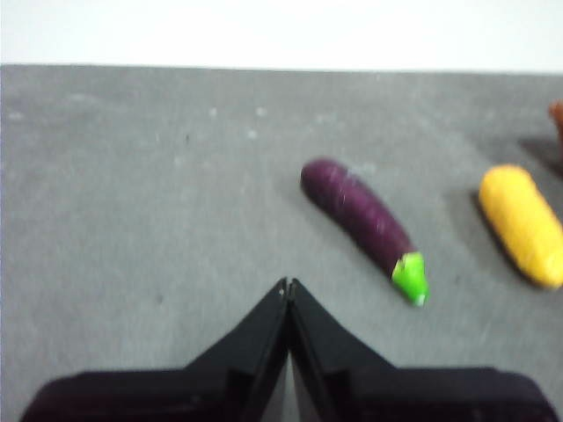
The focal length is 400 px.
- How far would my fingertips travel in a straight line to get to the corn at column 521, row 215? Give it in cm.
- approx. 26.7 centimeters
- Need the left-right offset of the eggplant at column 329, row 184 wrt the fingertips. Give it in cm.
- 3.6 centimeters to the right
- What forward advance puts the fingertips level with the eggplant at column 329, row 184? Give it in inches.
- approx. 8.6 inches
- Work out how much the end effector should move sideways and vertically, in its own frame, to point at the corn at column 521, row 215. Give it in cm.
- 18.7 centimeters to the right / 4.4 centimeters down
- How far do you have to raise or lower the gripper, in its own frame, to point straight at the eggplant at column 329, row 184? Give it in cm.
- 2.8 centimeters down
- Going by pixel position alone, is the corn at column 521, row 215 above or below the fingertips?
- above
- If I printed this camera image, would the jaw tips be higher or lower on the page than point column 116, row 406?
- higher
